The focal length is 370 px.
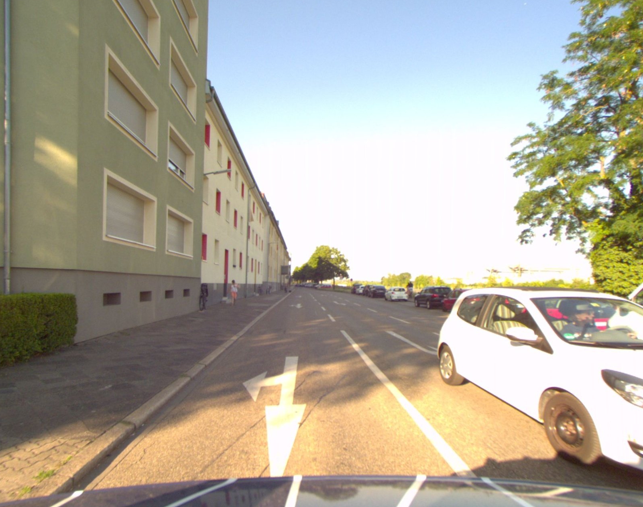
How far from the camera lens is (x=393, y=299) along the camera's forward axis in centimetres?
3670

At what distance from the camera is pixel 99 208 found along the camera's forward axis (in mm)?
8249

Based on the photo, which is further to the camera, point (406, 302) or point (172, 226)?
point (406, 302)

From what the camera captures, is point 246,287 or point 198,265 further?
point 246,287

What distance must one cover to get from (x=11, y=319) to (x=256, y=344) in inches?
213

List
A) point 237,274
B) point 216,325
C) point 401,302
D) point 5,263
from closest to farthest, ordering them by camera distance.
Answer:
point 5,263 → point 216,325 → point 237,274 → point 401,302

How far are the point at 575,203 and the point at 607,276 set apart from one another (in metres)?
4.56

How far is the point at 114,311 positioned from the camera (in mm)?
8948

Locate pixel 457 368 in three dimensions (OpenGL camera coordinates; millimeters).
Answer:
(1813, -1566, -4926)

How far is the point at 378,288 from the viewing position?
45.1 m

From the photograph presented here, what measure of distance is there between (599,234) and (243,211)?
23083mm

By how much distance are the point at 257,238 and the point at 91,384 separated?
1403 inches

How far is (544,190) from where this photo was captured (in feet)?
66.0

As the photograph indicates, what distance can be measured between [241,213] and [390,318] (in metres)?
16.7

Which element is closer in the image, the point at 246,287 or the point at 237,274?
the point at 237,274

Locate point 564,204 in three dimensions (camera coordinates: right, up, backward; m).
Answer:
(13.01, 2.50, -21.05)

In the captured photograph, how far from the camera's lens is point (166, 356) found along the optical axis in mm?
7532

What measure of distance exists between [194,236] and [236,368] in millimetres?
10243

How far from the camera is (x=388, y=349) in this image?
904cm

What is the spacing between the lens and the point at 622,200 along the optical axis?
708 inches

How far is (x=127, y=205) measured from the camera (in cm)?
1036

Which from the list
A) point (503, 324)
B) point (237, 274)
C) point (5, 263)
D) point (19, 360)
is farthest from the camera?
point (237, 274)

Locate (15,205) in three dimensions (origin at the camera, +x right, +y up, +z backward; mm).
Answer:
(-5902, 917, -6772)
